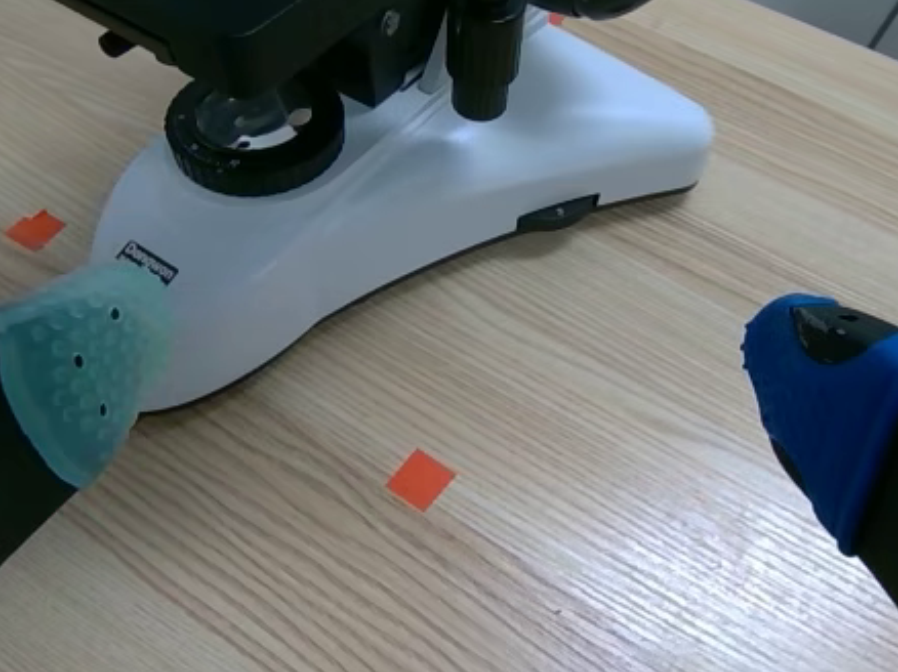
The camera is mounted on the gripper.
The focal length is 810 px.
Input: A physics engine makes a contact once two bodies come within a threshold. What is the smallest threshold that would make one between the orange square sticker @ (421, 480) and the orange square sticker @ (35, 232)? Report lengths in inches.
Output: 7.7
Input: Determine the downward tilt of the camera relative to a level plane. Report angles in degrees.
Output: 57
